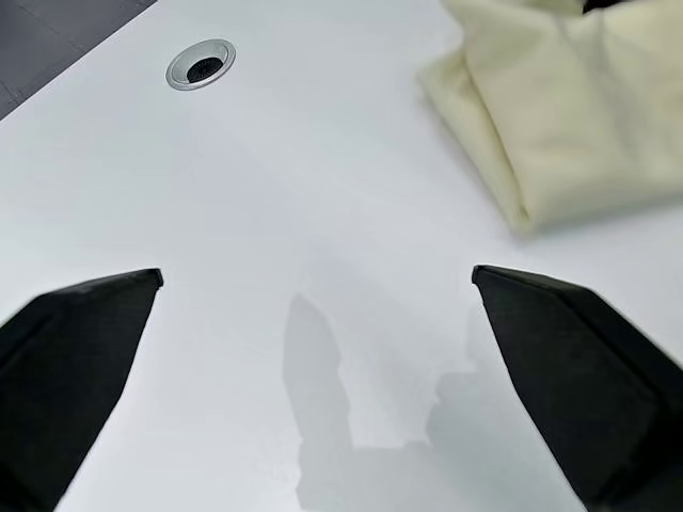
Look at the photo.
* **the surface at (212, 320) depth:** 17.9 centimeters.
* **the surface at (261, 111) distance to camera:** 24.7 centimeters.
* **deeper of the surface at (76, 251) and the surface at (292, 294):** The surface at (76, 251).
